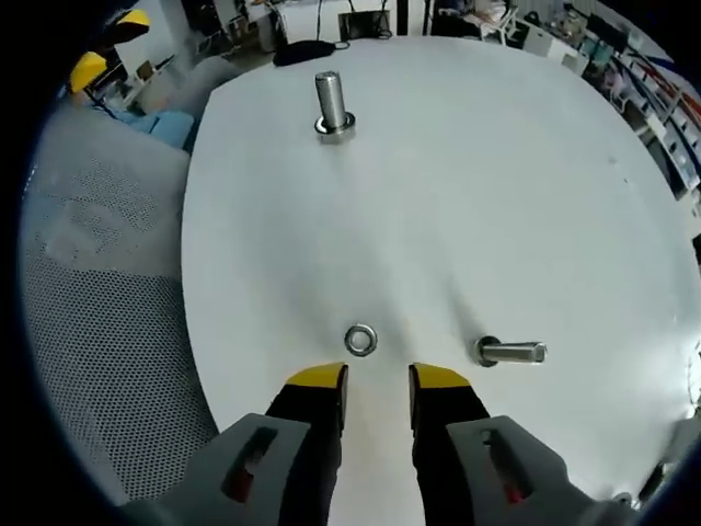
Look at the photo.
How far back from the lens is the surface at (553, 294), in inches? Close to 5.2 inches.
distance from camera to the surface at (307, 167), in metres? 0.177 metres, roughly.
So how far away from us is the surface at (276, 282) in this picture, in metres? It's roughly 0.146 metres from the lens.
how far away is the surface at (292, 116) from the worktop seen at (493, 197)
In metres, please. Estimated: 0.216 metres.
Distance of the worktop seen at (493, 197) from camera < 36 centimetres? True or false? true
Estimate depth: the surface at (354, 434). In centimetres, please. The depth is 11.2 centimetres.
